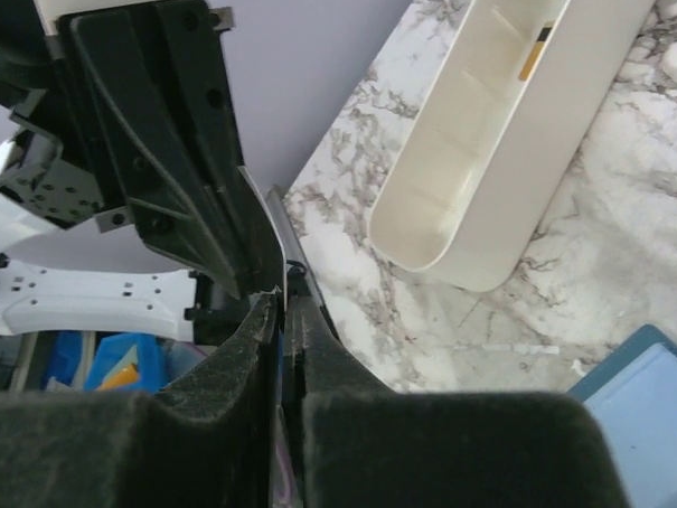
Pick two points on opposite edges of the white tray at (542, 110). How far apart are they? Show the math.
True size ≈ 12.4 cm
Edge pixels: (440, 69), (578, 142)
Size in pixels = √((578 − 440)² + (142 − 69)²) = 156 px
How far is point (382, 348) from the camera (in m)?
0.471
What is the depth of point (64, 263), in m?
0.765
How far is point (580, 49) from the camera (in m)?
0.329
